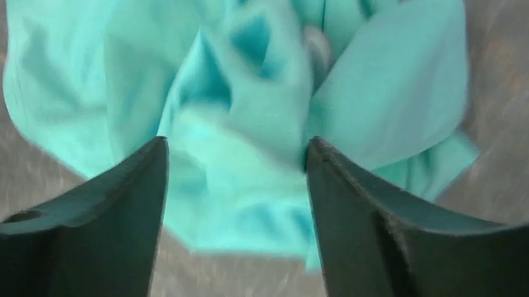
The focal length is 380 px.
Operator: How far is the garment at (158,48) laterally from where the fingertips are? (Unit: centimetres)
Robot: 6.7 cm to the left
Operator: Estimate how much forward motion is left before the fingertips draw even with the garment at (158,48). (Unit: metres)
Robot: 0.151 m
